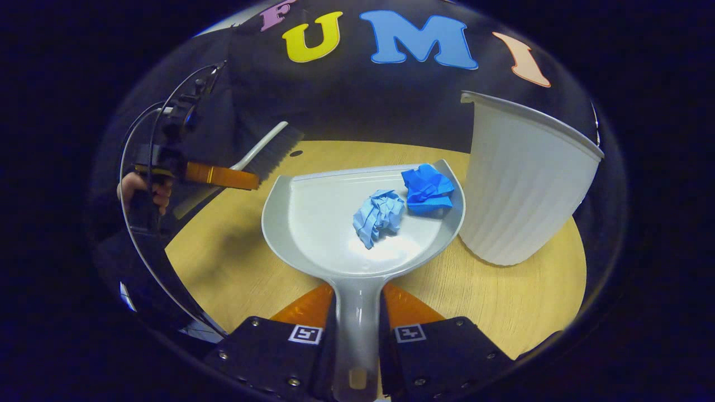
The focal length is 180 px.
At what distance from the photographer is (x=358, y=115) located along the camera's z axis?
523 mm

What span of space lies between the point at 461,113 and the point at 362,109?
1.019 feet

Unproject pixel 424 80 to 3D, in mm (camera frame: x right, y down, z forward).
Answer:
(183, -396, 355)

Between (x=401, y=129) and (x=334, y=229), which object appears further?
(x=401, y=129)

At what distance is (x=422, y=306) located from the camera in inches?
3.61

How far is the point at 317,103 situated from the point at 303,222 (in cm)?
55.9

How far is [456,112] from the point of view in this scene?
15.64 inches

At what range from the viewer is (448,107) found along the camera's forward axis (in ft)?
1.30

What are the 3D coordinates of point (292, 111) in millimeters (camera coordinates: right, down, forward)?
(-259, -415, 578)

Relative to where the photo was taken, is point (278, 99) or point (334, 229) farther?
point (278, 99)

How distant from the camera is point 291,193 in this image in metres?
0.21

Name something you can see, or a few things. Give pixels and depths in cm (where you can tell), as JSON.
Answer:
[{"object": "white ribbed garbage bin", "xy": [525, 178]}, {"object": "broom", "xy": [268, 151]}, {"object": "light-blue paper wad", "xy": [379, 215], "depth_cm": 16.3}, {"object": "desktop", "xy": [503, 301]}, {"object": "dustpan", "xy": [318, 223], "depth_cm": 18.4}, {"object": "dark-blue paper wad", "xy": [427, 188], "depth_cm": 15.5}]

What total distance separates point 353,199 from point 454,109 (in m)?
0.46

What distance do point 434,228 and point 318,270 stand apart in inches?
4.53

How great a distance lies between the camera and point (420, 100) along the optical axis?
16.49 inches

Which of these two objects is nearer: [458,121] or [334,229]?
[334,229]

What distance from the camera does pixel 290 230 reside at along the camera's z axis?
18.1 cm

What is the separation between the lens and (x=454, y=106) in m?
0.38
